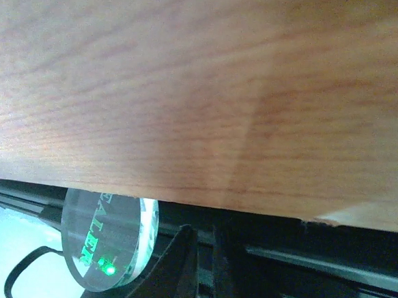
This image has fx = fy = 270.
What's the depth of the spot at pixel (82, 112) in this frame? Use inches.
2.3 inches
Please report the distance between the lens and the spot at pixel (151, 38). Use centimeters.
3.4 centimeters
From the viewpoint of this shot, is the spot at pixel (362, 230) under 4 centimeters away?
no
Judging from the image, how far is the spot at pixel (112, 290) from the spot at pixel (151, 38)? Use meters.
0.140 meters
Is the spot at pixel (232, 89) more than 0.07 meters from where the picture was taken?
no
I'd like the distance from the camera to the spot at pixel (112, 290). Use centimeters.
13.7 centimeters
